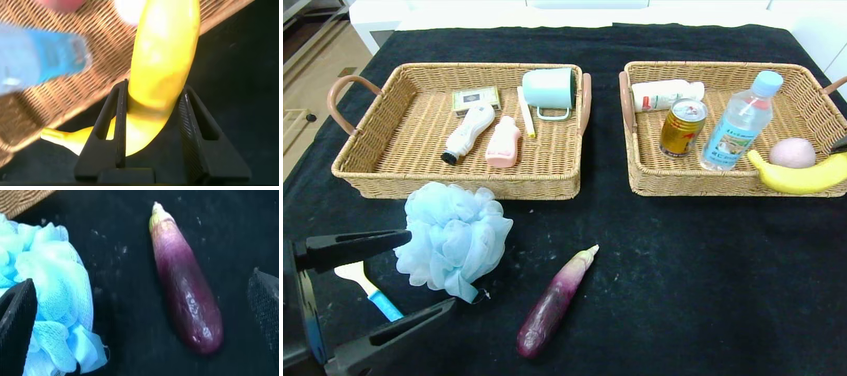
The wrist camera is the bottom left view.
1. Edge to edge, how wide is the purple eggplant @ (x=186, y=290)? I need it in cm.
3.8
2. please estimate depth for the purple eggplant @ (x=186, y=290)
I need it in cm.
26.2
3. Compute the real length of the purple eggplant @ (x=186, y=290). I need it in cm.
16.0
